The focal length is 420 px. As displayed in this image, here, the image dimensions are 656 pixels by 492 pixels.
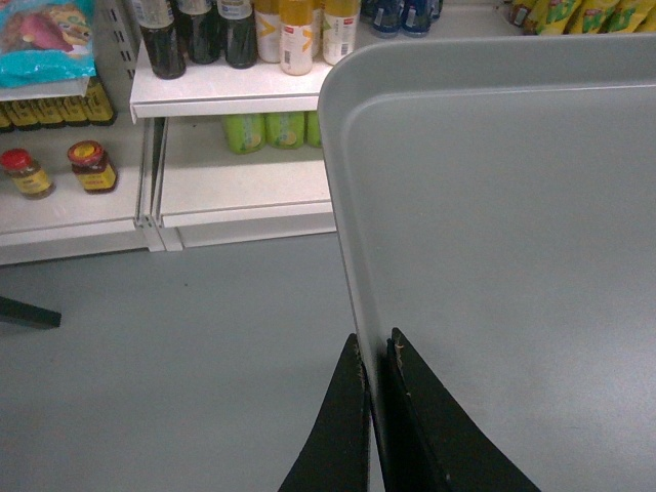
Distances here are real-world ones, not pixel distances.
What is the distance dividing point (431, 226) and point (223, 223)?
967mm

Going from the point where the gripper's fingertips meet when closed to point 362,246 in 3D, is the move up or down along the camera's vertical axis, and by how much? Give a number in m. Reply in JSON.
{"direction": "up", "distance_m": 0.025}

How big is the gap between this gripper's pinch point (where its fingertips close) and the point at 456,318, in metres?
0.024

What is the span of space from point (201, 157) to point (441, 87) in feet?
3.295

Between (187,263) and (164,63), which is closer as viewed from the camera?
(164,63)

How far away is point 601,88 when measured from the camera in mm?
159

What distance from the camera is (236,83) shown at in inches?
32.38

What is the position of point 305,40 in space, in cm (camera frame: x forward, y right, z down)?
(79.0, -5.5, -41.1)

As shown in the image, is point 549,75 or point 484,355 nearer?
point 484,355

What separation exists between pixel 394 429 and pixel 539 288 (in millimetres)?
58

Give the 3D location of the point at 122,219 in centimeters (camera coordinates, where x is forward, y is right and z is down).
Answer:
(93.5, -48.1, -7.9)

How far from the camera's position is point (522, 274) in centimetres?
11.4

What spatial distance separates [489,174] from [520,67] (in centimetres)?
4.8

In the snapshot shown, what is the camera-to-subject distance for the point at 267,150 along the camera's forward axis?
1086mm

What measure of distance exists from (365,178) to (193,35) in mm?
837

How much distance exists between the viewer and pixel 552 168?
5.34 inches

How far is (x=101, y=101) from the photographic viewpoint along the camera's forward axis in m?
1.056

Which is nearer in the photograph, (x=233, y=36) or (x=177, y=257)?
(x=233, y=36)

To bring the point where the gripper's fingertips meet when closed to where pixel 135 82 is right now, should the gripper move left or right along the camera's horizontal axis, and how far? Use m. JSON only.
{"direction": "left", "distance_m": 0.395}

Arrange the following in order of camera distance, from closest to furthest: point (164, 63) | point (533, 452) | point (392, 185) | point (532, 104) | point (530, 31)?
point (533, 452)
point (392, 185)
point (532, 104)
point (164, 63)
point (530, 31)

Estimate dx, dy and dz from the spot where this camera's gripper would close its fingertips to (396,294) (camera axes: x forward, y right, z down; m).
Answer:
(0.009, 0.007, -0.012)

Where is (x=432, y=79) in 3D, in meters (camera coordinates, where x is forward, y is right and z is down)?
(0.145, 0.034, -0.062)

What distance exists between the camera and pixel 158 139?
3.681 ft

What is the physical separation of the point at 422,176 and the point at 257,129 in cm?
96.5

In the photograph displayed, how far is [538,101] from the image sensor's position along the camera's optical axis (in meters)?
0.152

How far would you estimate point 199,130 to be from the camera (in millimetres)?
1116

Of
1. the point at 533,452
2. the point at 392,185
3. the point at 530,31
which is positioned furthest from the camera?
the point at 530,31
